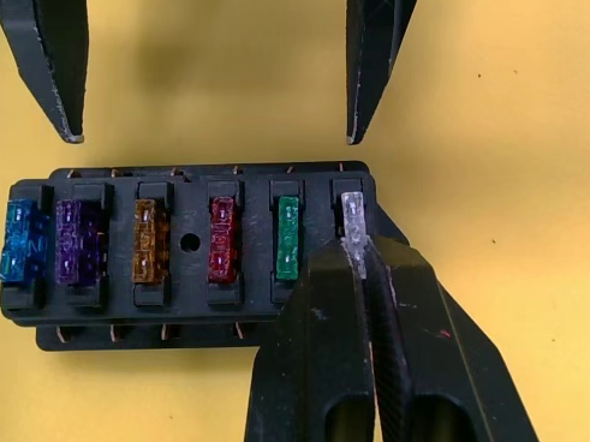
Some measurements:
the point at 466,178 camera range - 14.7 cm
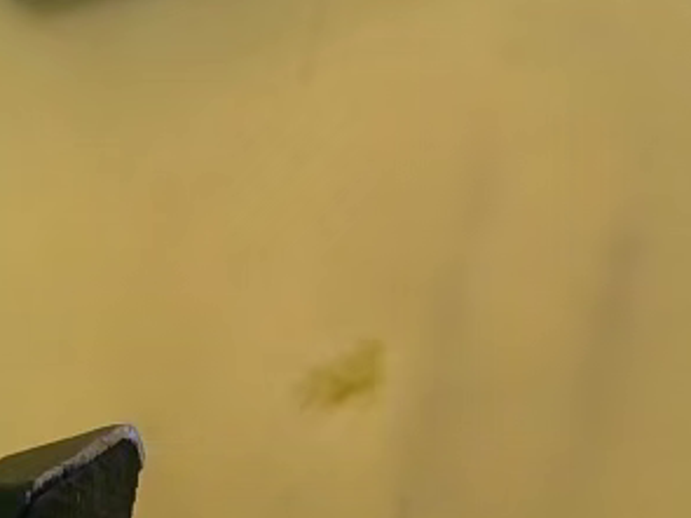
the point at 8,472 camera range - 7.9 cm
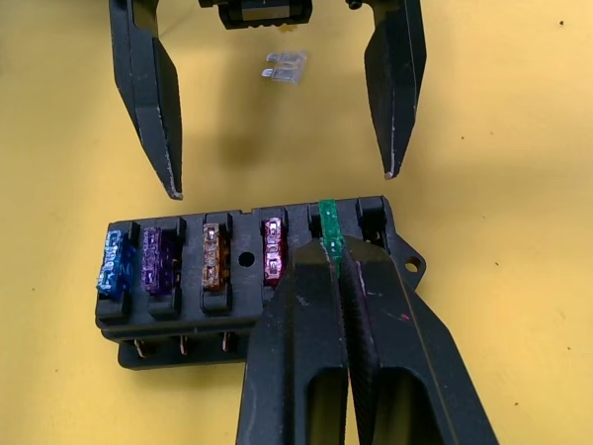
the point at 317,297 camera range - 7.0 cm
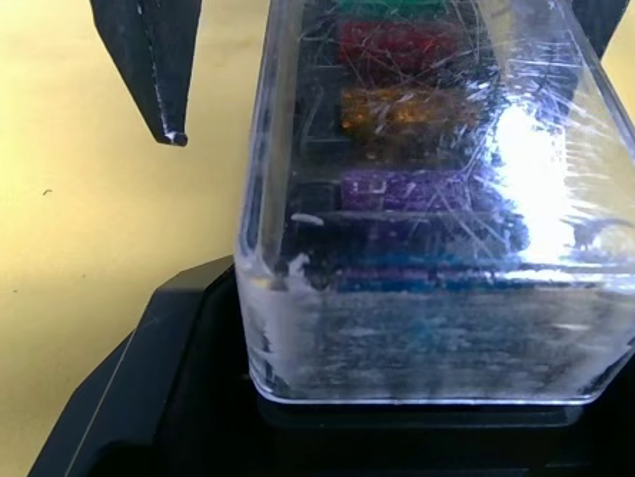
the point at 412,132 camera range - 6.4 cm
